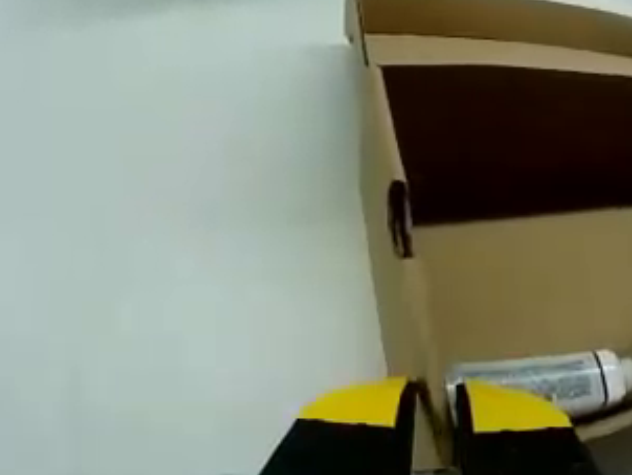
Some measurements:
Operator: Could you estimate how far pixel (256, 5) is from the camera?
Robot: 36.3 centimetres
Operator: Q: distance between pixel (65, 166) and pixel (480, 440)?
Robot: 29.6 centimetres
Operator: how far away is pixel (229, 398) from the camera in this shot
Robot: 19.5 centimetres
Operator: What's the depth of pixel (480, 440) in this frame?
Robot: 7.7 centimetres
